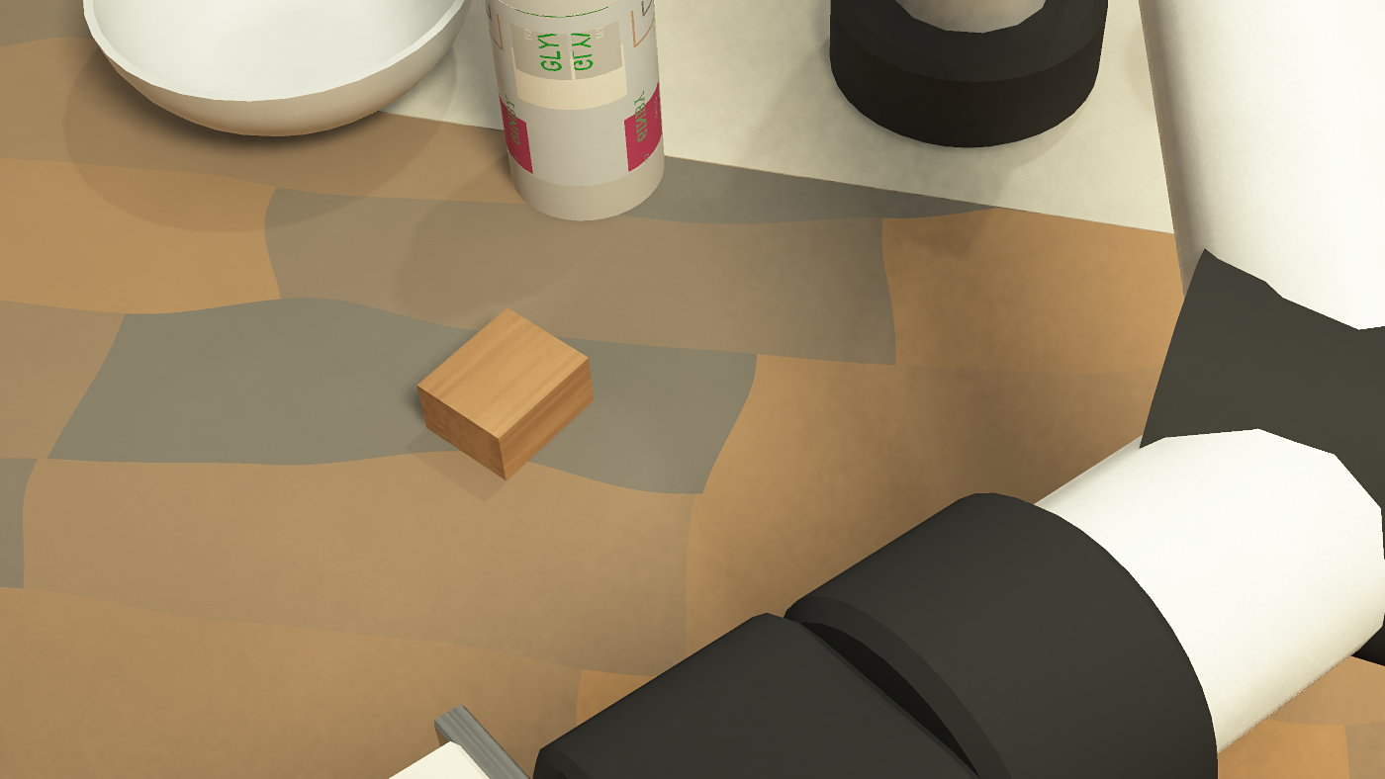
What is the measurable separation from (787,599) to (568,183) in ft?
0.515

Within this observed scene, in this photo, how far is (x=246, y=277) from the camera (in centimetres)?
61.8

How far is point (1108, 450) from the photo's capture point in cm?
56.2

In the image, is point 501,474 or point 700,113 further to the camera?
point 700,113

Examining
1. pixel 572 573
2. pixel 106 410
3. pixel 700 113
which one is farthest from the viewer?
pixel 700 113

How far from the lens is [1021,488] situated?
1.819ft

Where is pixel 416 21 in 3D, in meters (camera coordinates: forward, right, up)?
(0.681, -0.093, 0.124)

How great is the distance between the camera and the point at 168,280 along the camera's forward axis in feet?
2.030

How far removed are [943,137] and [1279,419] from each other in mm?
308

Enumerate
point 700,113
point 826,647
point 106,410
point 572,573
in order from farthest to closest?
point 700,113
point 106,410
point 572,573
point 826,647

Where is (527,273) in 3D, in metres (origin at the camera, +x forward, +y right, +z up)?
(0.615, -0.050, 0.035)

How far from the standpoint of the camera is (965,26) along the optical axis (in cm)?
62.3

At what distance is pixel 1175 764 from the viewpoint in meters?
0.307

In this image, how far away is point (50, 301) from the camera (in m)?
0.615

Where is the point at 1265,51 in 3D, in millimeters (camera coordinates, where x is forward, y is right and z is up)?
(356, 101, 60)

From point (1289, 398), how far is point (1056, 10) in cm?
31.4

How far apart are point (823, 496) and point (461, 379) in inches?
4.17

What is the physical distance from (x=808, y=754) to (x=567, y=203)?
1.140 feet

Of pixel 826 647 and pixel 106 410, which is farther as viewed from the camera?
pixel 106 410

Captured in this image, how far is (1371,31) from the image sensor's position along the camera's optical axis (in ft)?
1.161

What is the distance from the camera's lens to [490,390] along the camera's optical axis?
56.0 cm

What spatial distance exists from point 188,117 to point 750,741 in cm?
39.0
